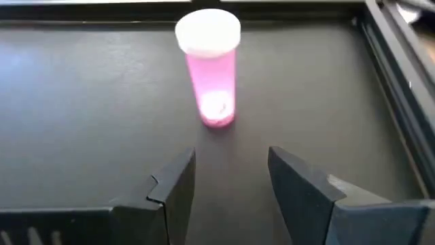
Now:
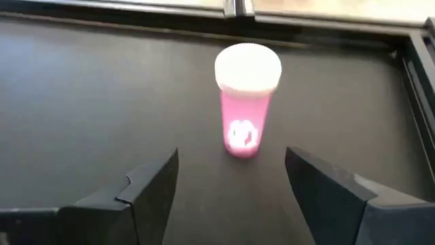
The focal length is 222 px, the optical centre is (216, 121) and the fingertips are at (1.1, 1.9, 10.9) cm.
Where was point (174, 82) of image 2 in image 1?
[149, 70]
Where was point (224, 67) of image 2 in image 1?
[186, 31]
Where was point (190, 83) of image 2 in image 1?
[164, 69]
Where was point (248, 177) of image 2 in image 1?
[228, 150]
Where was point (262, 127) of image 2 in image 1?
[234, 90]
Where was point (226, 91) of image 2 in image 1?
[191, 54]
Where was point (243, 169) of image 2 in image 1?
[223, 142]
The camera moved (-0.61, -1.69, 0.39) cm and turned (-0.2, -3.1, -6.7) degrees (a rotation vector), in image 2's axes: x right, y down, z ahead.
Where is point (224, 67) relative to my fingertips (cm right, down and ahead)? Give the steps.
Match in image 1: (186, 31)
Lens distortion: small
With the camera's turn undone = (186, 31) rotated by (0.2, 3.1, 6.7) degrees = (209, 28)
Disparity in y = 28 − 67 = -39 px
Pixels from centre = 28 − 121 = -93 px
Depth = (focal length × move down − pixels from centre × move ahead) ÷ disparity = (222 × (-1.69) − (-93) × 0.39) ÷ (-39) = (-375.18 − (-36.27)) ÷ (-39) = -338.91 ÷ (-39) = 8.7 cm
Right of the camera = (x − centre x) × depth ÷ focal length = (224 − 216) × 8.7 ÷ 222 = 0.3 cm
Down from the camera = (y − centre y) × depth ÷ focal length = (67 − 121) × 8.7 ÷ 222 = -2.1 cm
From the fingertips = (right, down, depth) − fingertips = (0.3, -2.1, 8.7) − (1.1, 1.9, 10.9) = (-0.8, -4.0, -2.2) cm
Between the fingers? no
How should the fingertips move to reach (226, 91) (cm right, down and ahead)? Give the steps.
Match in image 1: (191, 54)
Lens distortion: small
With the camera's turn undone = (191, 54) rotated by (0.2, 3.1, 6.7) degrees = (211, 52)
Disparity in y = 52 − 91 = -39 px
Pixels from centre = 52 − 121 = -69 px
Depth = (focal length × move down − pixels from centre × move ahead) ÷ disparity = (222 × (-1.69) − (-69) × 0.39) ÷ (-39) = (-375.18 − (-26.91)) ÷ (-39) = -348.27 ÷ (-39) = 8.9 cm
Right of the camera = (x − centre x) × depth ÷ focal length = (226 − 216) × 8.9 ÷ 222 = 0.4 cm
Down from the camera = (y − centre y) × depth ÷ focal length = (91 − 121) × 8.9 ÷ 222 = -1.2 cm
From the fingertips = (right, down, depth) − fingertips = (0.4, -1.2, 8.9) − (1.1, 1.9, 10.9) = (-0.7, -3.1, -2.0) cm
Between the fingers? no
